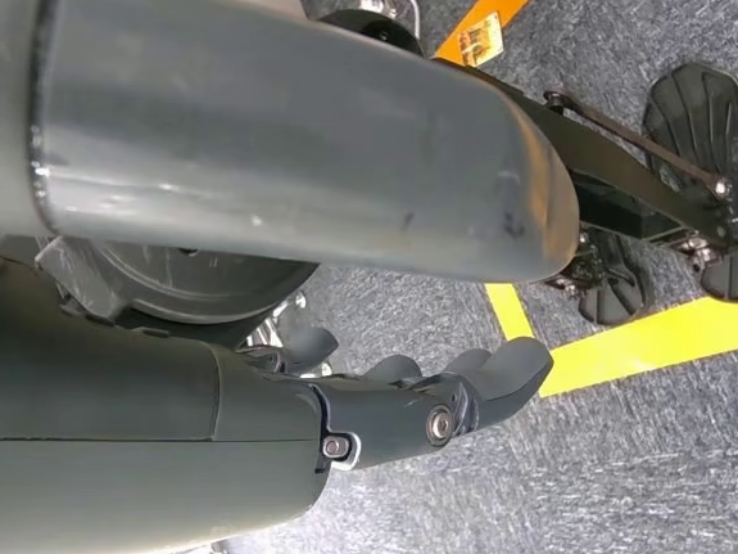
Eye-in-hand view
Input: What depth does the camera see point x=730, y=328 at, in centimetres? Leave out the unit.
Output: 61.1
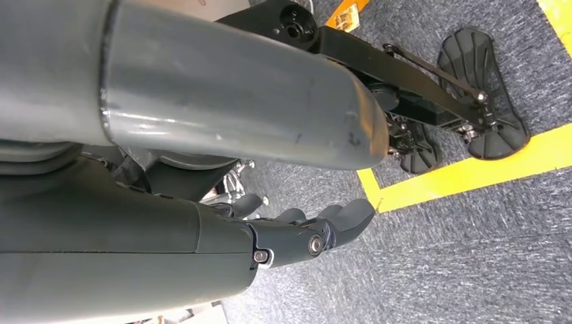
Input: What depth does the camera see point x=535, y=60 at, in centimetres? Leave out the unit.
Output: 48.6
